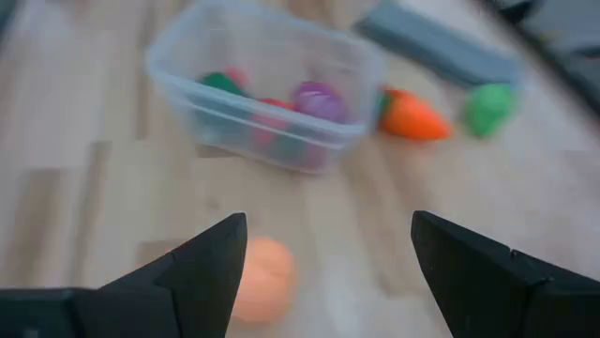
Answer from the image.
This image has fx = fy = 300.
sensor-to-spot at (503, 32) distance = 53 centimeters.
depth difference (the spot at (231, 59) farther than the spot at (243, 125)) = 8 centimeters.
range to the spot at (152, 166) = 26 centimeters.
